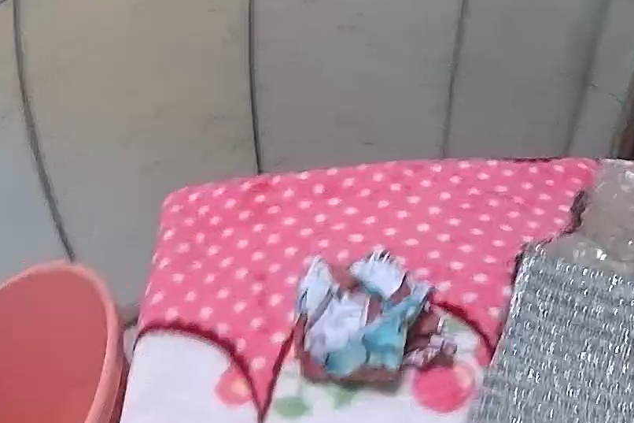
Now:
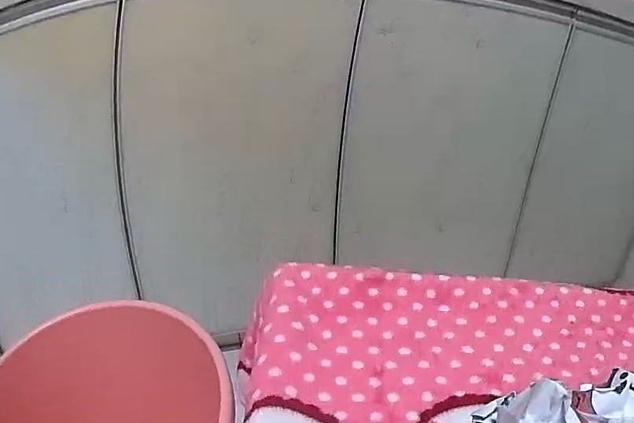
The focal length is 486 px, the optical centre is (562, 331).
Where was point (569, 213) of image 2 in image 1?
[500, 109]
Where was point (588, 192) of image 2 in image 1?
[518, 86]
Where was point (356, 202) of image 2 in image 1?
[275, 130]
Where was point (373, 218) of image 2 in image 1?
[295, 144]
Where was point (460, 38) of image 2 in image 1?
out of view
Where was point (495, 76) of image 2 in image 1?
out of view
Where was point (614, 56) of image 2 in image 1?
out of view
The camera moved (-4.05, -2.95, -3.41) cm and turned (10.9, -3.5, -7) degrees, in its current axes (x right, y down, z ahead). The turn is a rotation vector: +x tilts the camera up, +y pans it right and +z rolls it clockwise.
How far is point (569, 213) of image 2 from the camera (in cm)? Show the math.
Same point in image 1: (500, 109)
Lens distortion: too large to triangulate
Depth ≈ 109.3 cm
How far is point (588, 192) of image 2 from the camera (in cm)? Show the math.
Same point in image 1: (518, 86)
Lens distortion: too large to triangulate
Depth ≈ 108.5 cm
